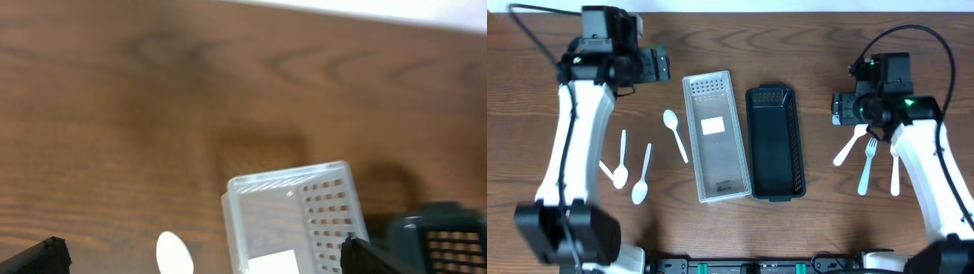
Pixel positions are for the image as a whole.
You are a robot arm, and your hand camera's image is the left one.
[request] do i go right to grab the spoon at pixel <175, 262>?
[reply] no
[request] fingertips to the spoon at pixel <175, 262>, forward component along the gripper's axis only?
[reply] About 17.3cm.
